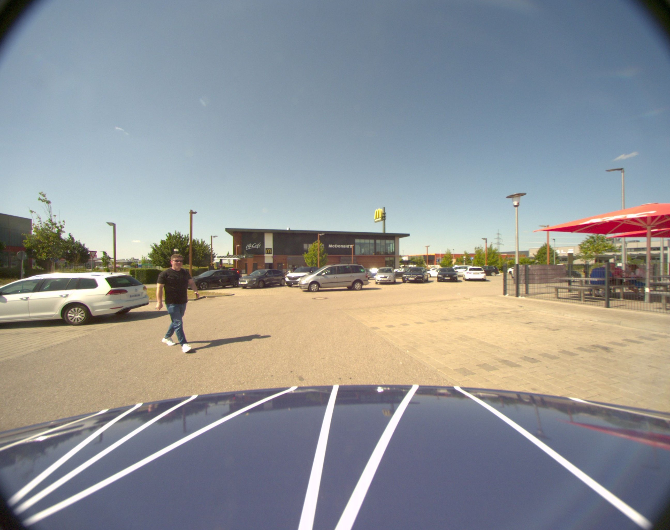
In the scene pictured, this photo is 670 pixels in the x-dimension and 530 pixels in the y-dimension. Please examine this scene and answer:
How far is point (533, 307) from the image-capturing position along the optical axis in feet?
24.8

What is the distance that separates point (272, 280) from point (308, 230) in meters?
32.9

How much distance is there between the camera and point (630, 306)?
758 cm

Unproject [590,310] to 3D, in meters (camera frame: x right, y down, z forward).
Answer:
(7.54, 1.28, 6.98)

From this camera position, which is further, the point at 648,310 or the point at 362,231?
the point at 362,231

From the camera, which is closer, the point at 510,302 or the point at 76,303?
the point at 76,303

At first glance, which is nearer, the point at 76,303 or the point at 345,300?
the point at 76,303

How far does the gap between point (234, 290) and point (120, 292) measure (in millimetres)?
10122

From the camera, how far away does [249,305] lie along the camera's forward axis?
10.2 meters

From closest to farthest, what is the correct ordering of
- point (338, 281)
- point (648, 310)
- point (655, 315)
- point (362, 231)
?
point (655, 315) → point (648, 310) → point (338, 281) → point (362, 231)

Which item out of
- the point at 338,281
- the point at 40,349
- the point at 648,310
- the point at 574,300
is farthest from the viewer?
the point at 338,281

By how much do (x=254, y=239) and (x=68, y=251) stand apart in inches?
1356

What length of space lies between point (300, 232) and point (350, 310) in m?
43.3

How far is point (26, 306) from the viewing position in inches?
254

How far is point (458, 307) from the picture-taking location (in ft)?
27.1

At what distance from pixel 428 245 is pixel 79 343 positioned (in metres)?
51.5

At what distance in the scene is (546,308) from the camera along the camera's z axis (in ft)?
24.0

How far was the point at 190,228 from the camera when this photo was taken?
1812 centimetres

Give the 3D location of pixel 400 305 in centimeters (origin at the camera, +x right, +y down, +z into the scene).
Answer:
(248, 147, 915)

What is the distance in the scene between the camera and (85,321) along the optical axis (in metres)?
6.66

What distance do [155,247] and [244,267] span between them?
1875 cm

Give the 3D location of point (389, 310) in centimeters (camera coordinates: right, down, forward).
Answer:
(185, 150, 821)

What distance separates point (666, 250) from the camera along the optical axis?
40.1ft
